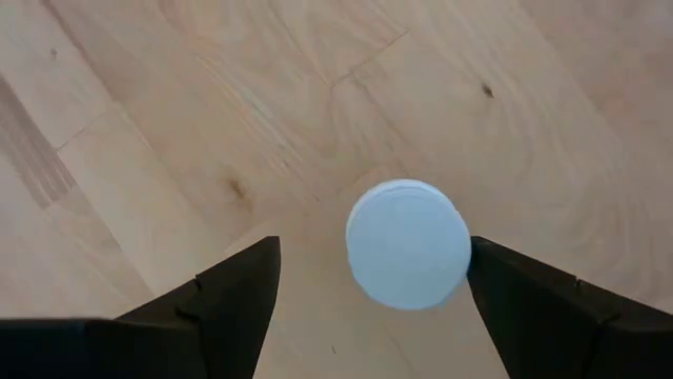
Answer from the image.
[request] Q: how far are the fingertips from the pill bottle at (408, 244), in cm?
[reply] Roughly 1.6 centimetres.
